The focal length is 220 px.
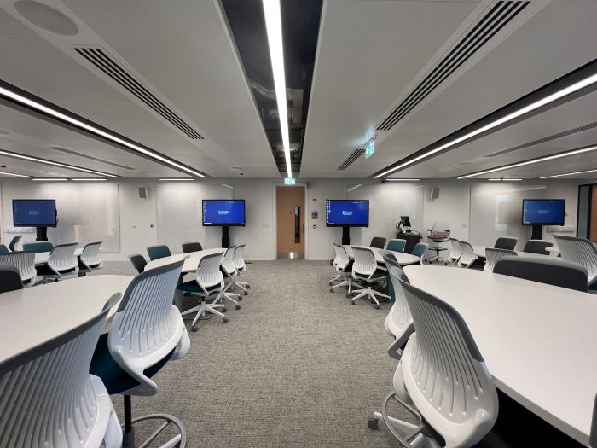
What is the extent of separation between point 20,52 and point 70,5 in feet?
2.55

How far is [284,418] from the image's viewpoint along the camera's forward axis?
62.8 inches

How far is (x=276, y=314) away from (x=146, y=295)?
7.89 ft

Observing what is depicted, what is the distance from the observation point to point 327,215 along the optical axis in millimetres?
6754

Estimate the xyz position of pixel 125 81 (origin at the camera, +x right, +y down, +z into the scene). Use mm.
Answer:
(-1581, -1304, 2008)

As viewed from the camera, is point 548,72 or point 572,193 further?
point 572,193

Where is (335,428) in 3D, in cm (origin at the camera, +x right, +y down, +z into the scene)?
(26, 142, 152)

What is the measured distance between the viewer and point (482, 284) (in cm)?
164

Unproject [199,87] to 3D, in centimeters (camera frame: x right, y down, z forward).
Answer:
(-94, -130, 208)

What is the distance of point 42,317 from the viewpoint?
1.17 meters

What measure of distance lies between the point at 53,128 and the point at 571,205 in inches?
536

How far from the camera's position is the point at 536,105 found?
2365mm

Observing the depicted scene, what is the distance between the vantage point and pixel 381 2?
1.29 meters

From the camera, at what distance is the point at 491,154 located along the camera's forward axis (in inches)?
173

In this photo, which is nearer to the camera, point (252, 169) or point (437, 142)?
point (437, 142)

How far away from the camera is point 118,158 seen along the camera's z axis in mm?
4664

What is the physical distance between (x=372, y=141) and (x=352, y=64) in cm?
179

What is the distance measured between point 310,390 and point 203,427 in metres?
0.83

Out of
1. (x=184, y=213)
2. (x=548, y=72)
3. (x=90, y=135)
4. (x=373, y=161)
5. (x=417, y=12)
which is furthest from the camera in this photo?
(x=184, y=213)

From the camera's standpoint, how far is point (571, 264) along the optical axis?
1.65 m

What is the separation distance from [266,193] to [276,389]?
6.06m

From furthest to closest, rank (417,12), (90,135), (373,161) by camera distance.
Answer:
(373,161)
(90,135)
(417,12)

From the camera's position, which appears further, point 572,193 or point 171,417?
point 572,193
